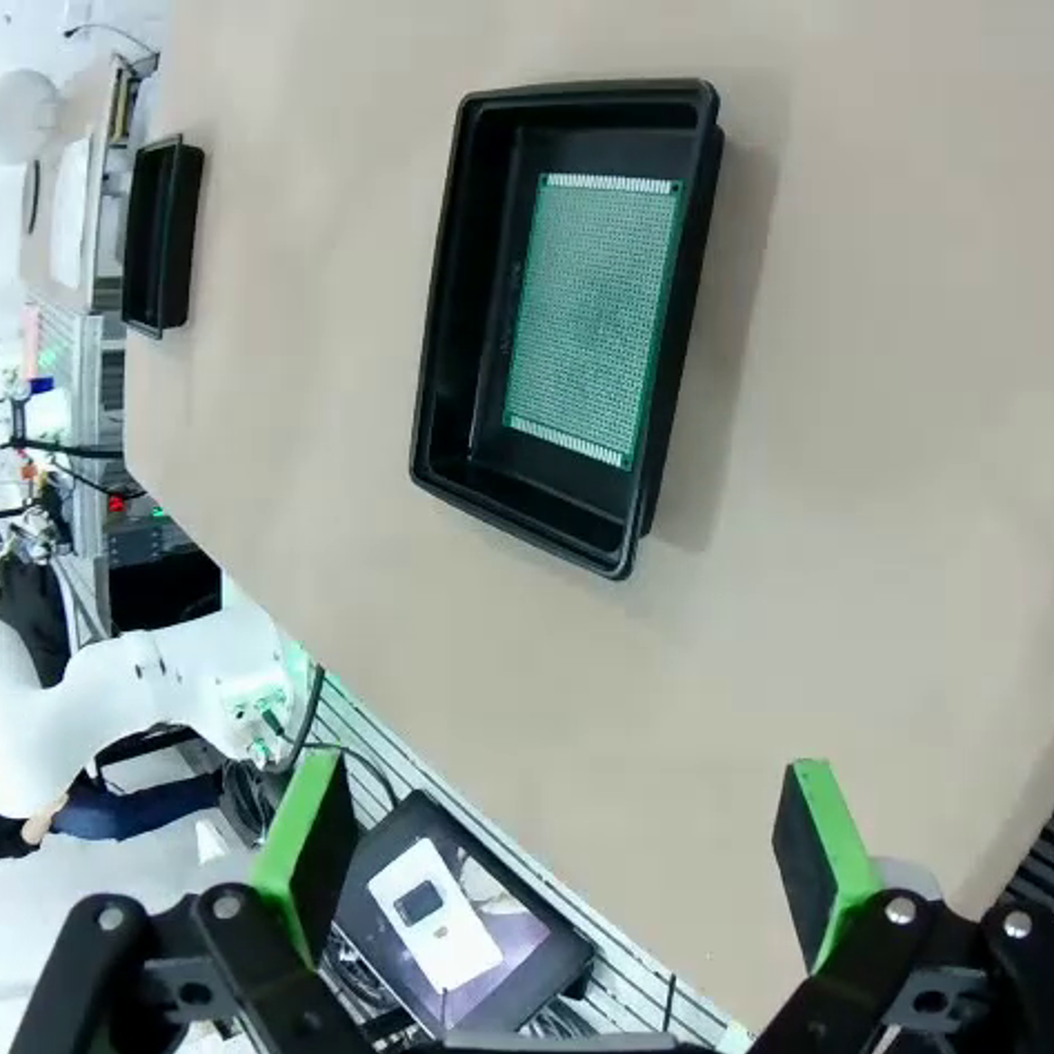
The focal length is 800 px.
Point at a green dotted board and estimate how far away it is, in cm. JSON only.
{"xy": [605, 232], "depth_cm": 31.6}
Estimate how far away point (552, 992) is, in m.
0.573
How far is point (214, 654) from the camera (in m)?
0.849
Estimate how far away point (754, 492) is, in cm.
29.0
